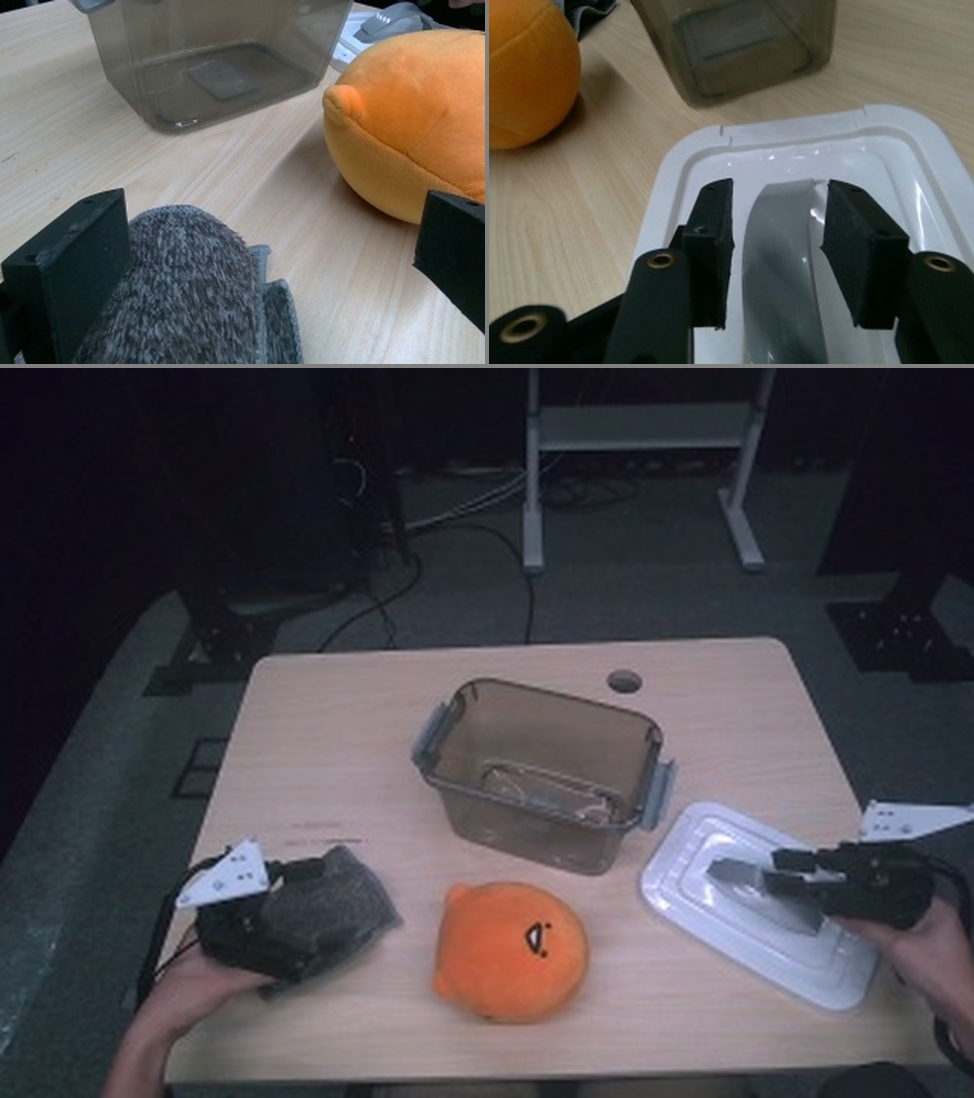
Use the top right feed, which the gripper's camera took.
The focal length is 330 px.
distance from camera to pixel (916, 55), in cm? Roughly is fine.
Somewhere near 25 cm.

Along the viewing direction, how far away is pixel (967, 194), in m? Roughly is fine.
That's 0.16 m.

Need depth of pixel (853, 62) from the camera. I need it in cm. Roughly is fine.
It's 26 cm away.

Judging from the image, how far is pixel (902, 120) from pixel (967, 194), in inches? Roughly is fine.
Approximately 2 in.

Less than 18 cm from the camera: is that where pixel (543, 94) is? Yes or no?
no

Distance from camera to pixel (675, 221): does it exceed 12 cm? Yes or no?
yes

